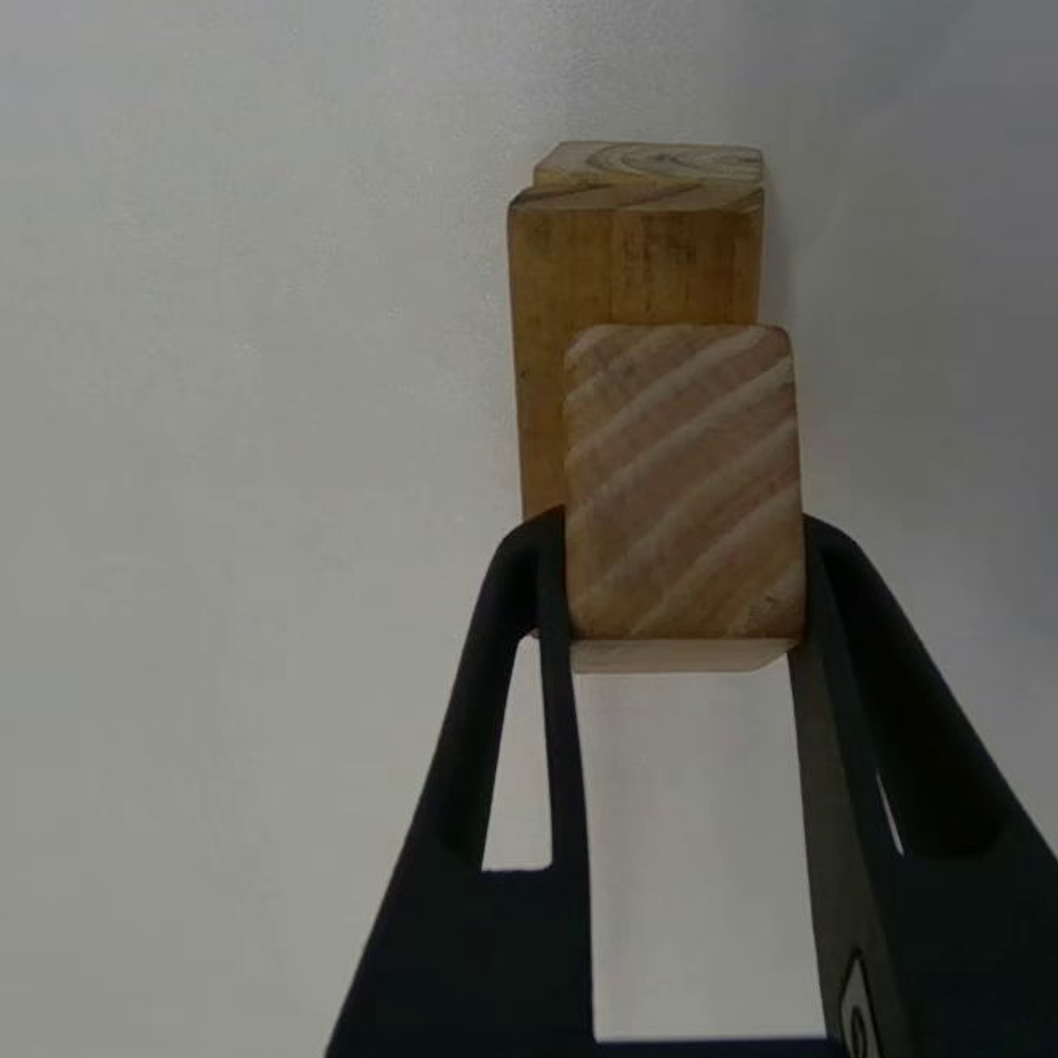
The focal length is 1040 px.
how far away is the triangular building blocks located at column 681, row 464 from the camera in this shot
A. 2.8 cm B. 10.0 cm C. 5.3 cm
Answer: B. 10.0 cm
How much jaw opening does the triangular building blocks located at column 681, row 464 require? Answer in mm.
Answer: 22 mm
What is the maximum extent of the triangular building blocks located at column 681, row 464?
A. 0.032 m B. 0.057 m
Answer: A. 0.032 m
